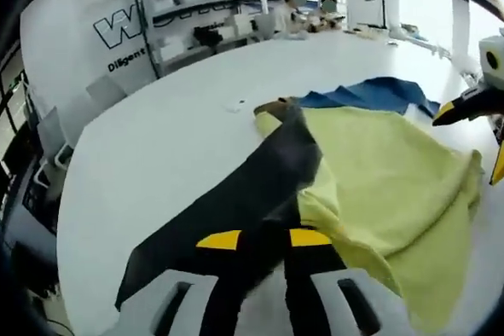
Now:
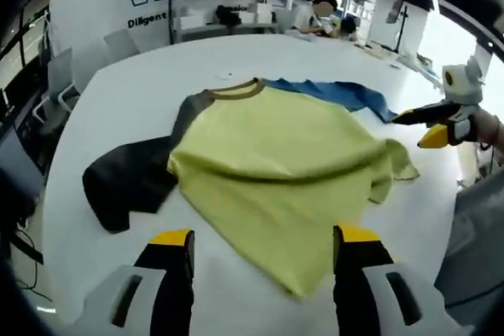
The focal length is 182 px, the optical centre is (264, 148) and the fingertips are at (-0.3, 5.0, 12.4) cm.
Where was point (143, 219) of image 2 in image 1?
out of view
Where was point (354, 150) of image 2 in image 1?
[449, 181]
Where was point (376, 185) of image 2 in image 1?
[470, 207]
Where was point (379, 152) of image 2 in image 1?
[467, 170]
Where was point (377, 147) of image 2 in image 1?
[465, 166]
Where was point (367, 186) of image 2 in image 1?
[464, 214]
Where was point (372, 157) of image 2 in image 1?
[463, 180]
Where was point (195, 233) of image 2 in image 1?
out of view
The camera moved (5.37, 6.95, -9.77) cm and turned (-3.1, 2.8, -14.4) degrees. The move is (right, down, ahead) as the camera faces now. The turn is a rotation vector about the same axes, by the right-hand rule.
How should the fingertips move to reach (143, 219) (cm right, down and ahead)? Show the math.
In image 1: out of view, so can't triangulate
Estimated depth ≈ 15.7 cm
Right of the camera ≈ -13.3 cm
Down from the camera ≈ 7.9 cm
Offset = (right, down, depth) - fingertips = (-13.3, 7.9, 15.7) - (-0.3, 5.0, 12.4) = (-13.0, 2.9, 3.3) cm
Between the fingers? no
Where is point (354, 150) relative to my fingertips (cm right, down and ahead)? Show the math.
In image 1: (449, 181)
Lens distortion: too large to triangulate
Estimated depth ≈ 21.6 cm
Right of the camera ≈ 11.8 cm
Down from the camera ≈ 0.3 cm
Offset = (right, down, depth) - fingertips = (11.8, 0.3, 21.6) - (-0.3, 5.0, 12.4) = (12.1, -4.7, 9.2) cm
Between the fingers? no
